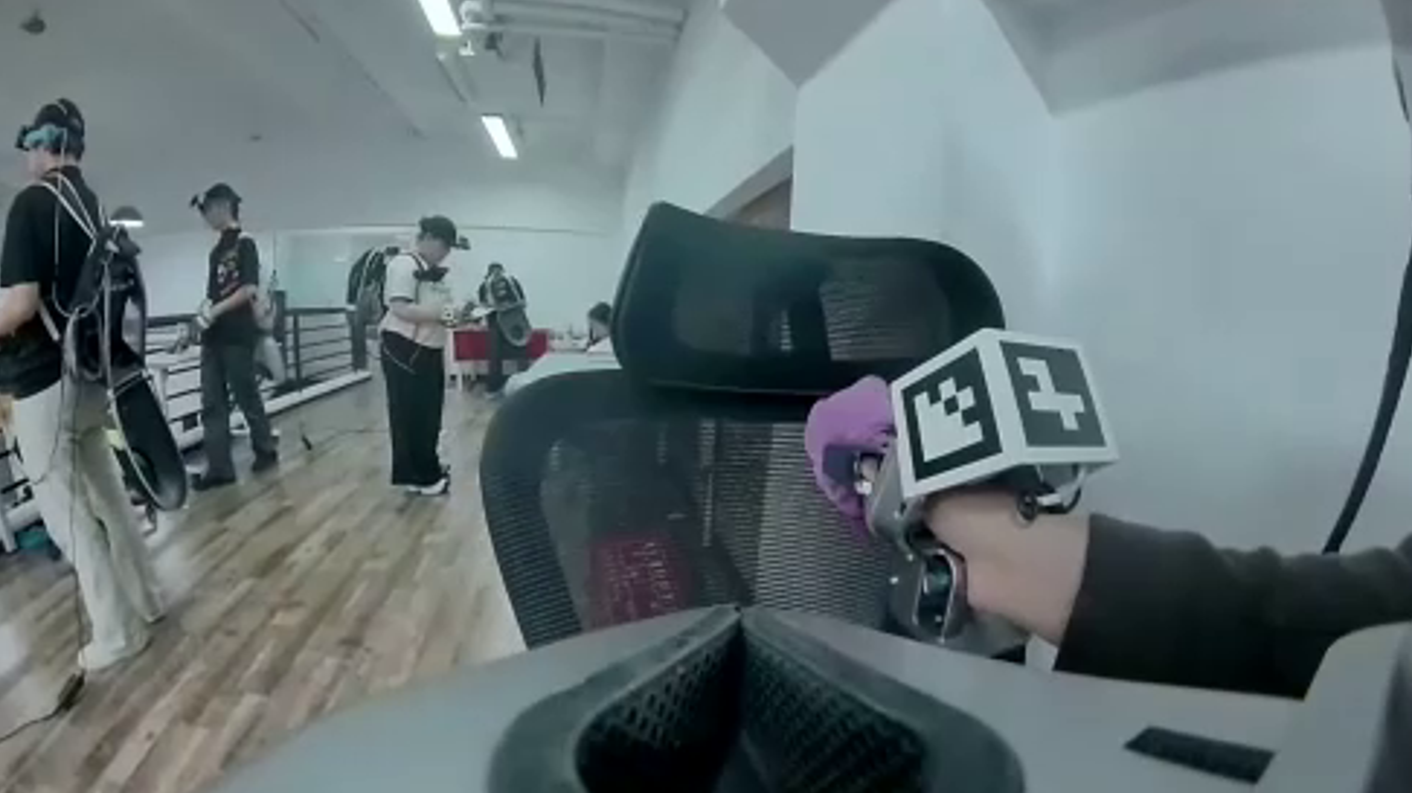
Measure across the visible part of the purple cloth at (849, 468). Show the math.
Real size ≈ 10.1 cm
Edges: (849, 390), (849, 515)
Size in pixels = 515 − 390 = 125 px
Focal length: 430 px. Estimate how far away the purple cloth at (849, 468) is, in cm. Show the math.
Depth = focal length × real size ÷ size in pixels = 430 × 10.1 ÷ 125 = 34.7 cm
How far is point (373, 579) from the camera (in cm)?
138.4
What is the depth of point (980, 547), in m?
0.208
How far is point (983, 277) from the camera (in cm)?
39.3
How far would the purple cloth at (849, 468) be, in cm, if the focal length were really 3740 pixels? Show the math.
Depth = focal length × real size ÷ size in pixels = 3740 × 10.1 ÷ 125 = 302.2 cm
